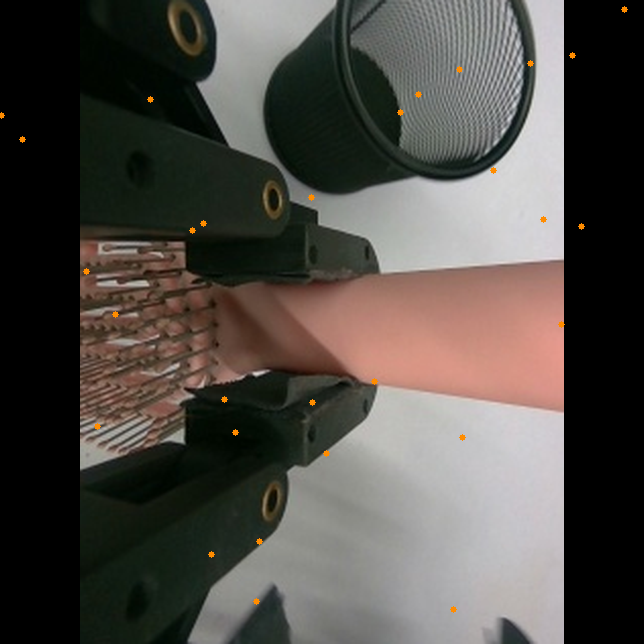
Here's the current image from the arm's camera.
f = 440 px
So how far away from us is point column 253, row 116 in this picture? 228 mm
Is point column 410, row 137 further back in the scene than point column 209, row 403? Yes
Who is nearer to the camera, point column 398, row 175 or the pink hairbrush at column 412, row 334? The pink hairbrush at column 412, row 334
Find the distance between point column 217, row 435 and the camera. 83 mm
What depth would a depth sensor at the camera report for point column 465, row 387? 81 mm
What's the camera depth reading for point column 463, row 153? 187 mm
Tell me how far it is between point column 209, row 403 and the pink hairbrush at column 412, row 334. 40 mm
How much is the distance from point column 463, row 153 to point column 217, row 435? 162 mm
